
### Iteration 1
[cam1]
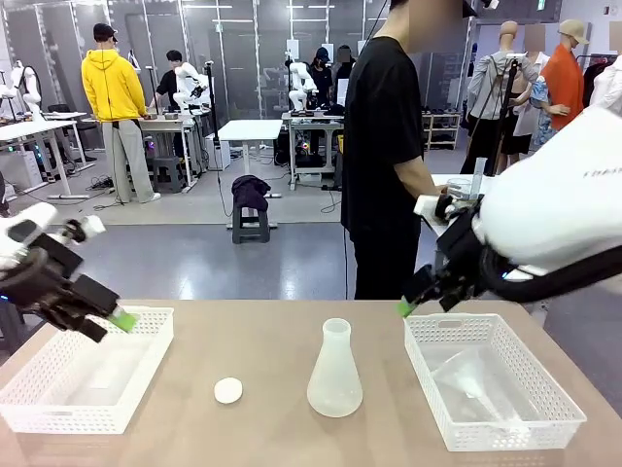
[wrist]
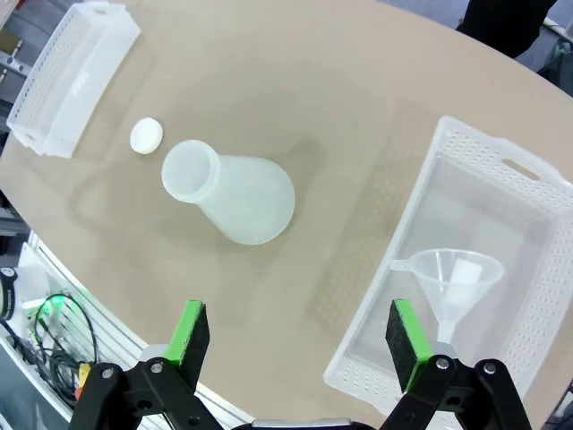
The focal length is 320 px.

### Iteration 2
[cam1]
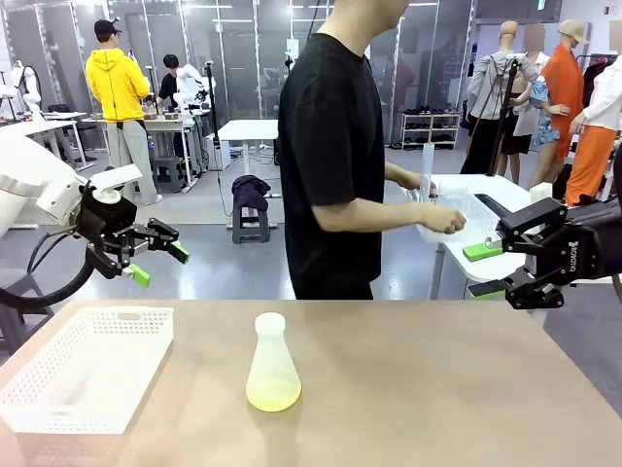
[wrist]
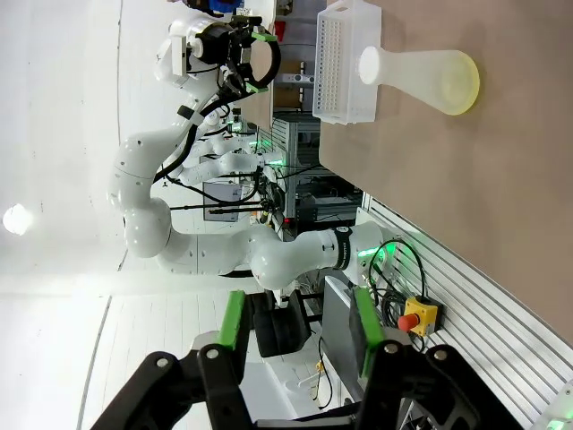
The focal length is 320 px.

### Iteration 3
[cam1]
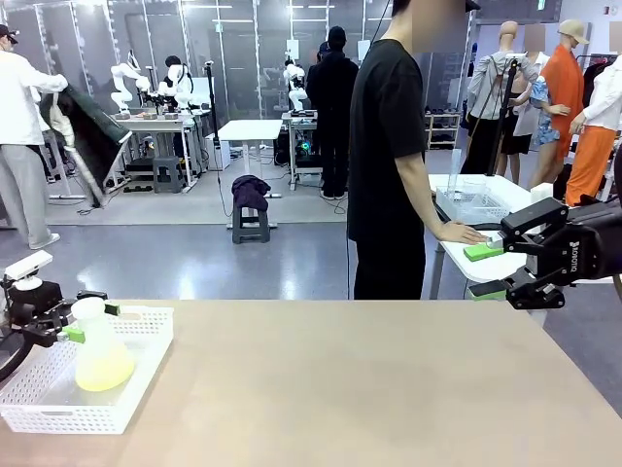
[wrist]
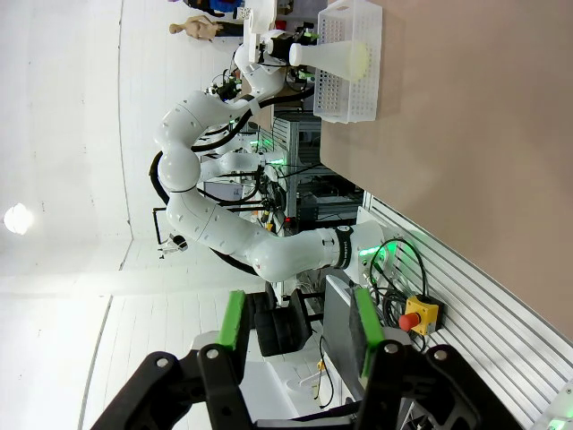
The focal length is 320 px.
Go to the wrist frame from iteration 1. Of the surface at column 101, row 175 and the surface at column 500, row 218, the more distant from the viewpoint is the surface at column 101, row 175.
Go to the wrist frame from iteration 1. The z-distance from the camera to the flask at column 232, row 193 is 11in.
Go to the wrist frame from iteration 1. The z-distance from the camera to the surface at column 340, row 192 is 15in.
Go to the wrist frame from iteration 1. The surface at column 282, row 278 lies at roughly 15in from the camera.
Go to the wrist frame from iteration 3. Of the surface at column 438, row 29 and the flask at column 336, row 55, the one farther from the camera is the flask at column 336, row 55.
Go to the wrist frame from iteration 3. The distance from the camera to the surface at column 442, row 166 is 20in.
